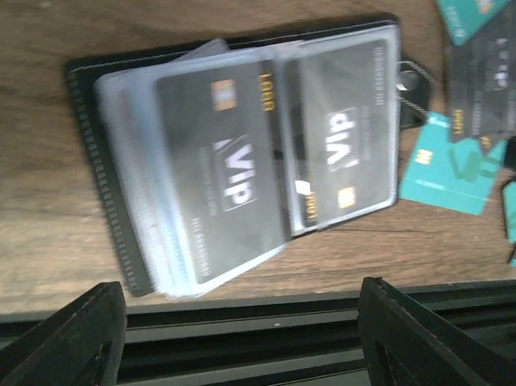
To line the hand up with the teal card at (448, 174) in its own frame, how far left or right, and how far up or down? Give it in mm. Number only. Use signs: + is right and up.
[133, -24]
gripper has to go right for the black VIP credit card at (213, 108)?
No.
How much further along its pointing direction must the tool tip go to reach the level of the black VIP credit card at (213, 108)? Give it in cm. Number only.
6.2
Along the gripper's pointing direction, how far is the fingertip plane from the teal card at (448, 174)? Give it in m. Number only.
0.132
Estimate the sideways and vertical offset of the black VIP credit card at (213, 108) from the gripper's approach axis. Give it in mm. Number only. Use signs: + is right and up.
[-11, 37]
